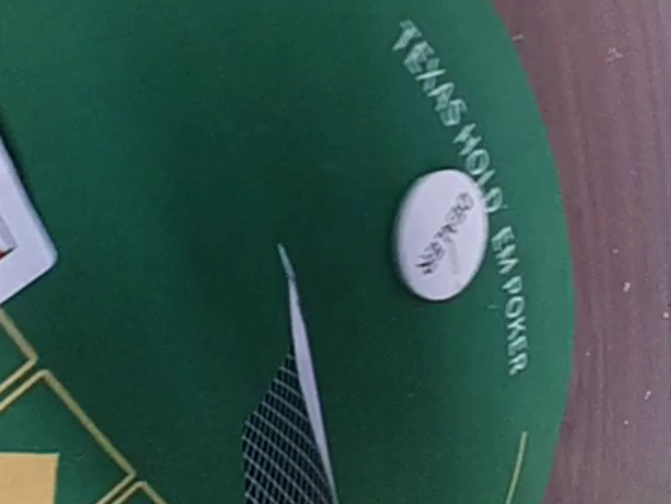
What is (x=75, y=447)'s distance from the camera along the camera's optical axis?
151 mm

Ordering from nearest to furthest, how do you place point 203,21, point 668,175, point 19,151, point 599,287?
1. point 19,151
2. point 203,21
3. point 599,287
4. point 668,175

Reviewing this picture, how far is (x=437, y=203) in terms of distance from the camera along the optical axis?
221 mm

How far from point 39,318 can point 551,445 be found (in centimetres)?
26.9

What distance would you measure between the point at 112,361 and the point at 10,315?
3.0cm

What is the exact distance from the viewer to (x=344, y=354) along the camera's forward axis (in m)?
0.208

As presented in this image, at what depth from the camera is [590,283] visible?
1.048 feet

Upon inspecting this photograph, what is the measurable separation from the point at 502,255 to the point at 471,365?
1.86 inches

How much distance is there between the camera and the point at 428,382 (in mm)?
238

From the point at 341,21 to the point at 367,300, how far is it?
0.091 metres

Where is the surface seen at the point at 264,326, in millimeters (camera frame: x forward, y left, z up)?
(185, 21, -22)

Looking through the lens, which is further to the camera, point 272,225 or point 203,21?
point 272,225

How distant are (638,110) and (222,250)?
27.5 cm

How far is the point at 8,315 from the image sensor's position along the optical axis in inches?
5.35

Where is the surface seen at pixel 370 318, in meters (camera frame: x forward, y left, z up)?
(0.212, -0.012, -0.023)

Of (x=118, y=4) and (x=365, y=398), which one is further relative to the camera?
(x=365, y=398)

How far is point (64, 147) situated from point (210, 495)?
0.363 feet

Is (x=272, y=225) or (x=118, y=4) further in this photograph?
(x=272, y=225)

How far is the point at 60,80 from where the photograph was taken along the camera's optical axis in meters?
0.136

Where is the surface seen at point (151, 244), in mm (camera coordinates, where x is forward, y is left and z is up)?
(158, 47, 2)

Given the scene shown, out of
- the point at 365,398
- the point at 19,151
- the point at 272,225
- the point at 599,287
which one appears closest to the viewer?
the point at 19,151

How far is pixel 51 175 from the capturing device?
0.138 meters

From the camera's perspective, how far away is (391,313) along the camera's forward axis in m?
0.219
